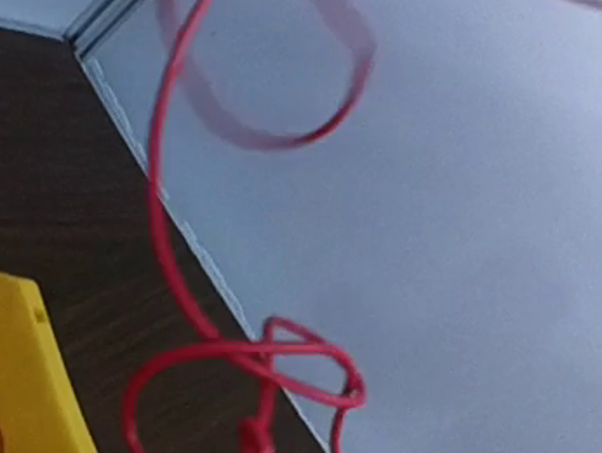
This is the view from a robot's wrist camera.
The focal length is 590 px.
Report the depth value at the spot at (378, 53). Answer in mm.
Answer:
507
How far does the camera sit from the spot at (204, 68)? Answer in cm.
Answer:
56.1
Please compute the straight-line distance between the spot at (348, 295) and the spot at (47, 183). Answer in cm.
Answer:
28.4
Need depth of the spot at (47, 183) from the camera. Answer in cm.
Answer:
39.7
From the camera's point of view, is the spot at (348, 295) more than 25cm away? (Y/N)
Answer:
Y.
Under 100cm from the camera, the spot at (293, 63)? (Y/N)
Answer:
Y.
